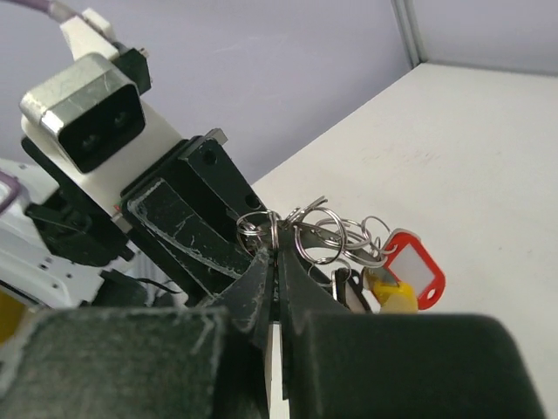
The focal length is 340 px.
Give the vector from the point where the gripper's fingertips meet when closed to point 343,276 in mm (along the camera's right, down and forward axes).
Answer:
(33, 15, 23)

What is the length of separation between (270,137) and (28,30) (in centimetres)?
46.5

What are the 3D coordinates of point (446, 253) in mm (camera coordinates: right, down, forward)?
(198, 50, 402)

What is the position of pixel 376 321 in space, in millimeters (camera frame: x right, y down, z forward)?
(10, 11, 34)

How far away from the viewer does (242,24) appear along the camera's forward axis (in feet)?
2.14

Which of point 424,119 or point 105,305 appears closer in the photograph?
point 105,305

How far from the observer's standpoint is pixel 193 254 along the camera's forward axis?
0.558 feet

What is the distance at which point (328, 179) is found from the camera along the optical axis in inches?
24.61

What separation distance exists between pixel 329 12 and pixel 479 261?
1.929ft

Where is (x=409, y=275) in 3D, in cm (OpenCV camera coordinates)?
(5.7, 2.8, 15.0)

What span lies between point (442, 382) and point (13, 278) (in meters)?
0.50

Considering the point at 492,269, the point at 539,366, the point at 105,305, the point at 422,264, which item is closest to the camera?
the point at 422,264

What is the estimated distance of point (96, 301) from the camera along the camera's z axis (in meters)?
0.43

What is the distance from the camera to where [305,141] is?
2.676 ft

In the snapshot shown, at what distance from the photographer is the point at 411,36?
77.5 centimetres

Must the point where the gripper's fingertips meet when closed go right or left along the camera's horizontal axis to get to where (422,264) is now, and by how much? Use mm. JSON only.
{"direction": "right", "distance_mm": 65}

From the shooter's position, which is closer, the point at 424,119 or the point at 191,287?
the point at 191,287

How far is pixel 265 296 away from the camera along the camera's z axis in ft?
0.29

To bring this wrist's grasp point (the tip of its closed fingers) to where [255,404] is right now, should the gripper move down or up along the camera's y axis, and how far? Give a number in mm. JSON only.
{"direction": "down", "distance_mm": 19}

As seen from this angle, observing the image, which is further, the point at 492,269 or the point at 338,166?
the point at 338,166

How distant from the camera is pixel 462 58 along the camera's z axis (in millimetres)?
699

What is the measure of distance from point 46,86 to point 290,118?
67.0 cm

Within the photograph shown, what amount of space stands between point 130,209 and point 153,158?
3.9cm

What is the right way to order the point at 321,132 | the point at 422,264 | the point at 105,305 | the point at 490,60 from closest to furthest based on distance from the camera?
1. the point at 422,264
2. the point at 105,305
3. the point at 490,60
4. the point at 321,132

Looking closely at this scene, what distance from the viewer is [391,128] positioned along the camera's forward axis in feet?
2.11

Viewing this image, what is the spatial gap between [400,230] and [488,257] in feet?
0.96

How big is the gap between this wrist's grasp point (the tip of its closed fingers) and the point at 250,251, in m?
0.03
